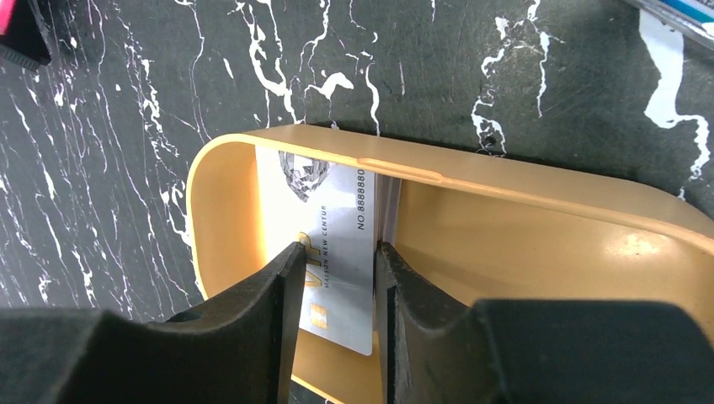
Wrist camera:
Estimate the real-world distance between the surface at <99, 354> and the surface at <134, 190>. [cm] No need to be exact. 26 centimeters
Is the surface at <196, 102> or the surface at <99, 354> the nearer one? the surface at <99, 354>
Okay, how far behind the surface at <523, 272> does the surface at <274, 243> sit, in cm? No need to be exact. 3 centimeters
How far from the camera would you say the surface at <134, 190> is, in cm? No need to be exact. 26 centimeters
